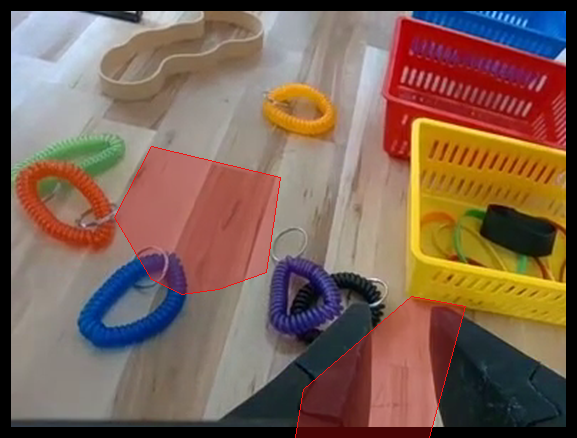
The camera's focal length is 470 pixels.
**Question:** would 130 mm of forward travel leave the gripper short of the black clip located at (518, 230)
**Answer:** yes

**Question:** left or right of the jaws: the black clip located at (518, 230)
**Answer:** right

